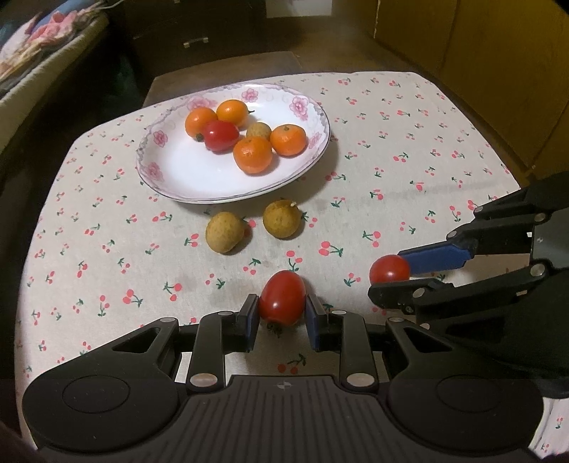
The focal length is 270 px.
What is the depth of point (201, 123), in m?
0.242
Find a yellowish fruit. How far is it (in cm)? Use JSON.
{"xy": [226, 229], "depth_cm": 18.5}
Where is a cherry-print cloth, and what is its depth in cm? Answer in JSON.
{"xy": [119, 256], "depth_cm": 19.9}
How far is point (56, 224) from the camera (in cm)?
21.7
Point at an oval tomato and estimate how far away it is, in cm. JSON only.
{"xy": [281, 301], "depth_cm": 14.5}
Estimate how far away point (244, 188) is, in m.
0.223
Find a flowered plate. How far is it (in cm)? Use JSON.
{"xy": [176, 166], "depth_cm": 23.9}
